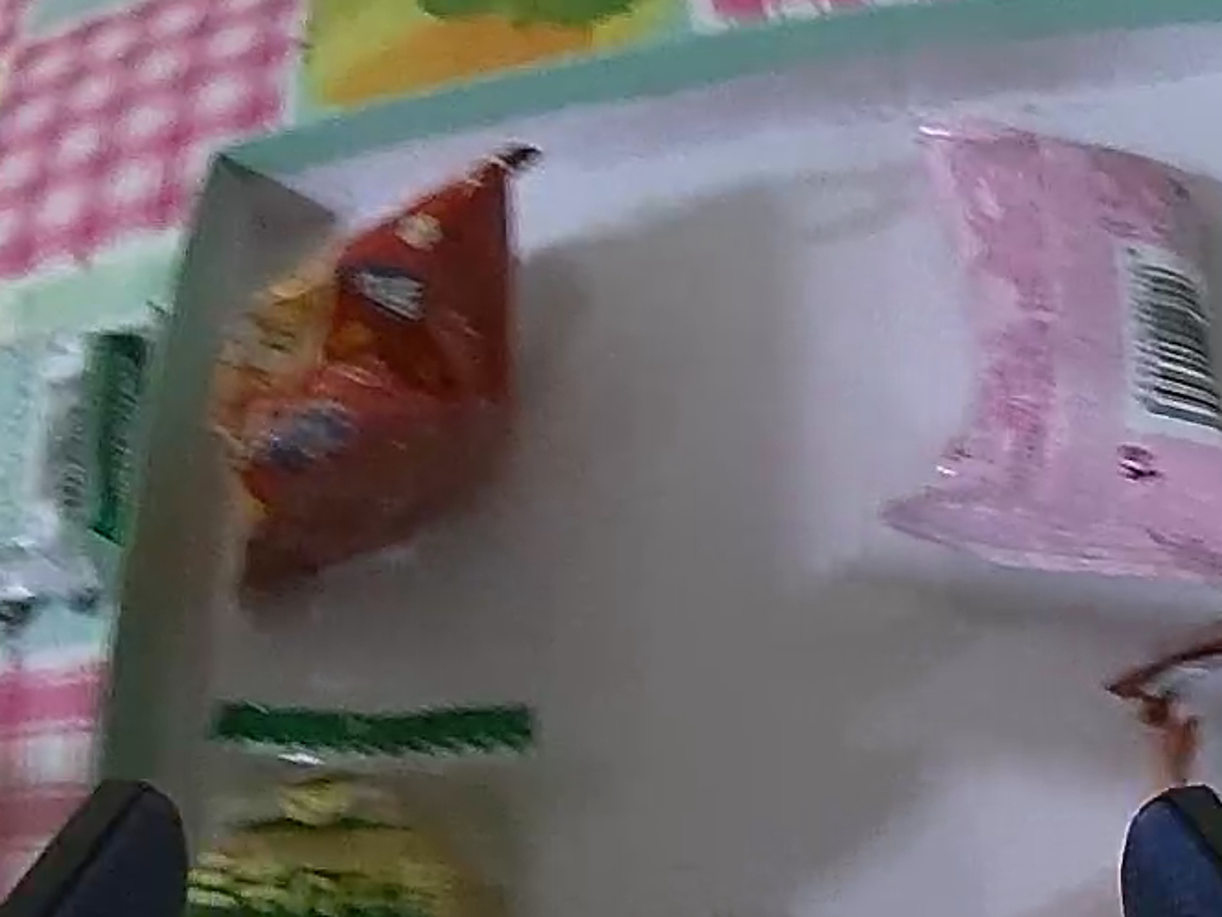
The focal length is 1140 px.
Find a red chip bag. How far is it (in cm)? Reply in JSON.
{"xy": [363, 393], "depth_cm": 17.7}
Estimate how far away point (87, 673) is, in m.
0.219
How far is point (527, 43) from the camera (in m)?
0.291
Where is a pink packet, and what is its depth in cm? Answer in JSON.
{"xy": [1088, 459], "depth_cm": 16.5}
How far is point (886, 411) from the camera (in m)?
0.216
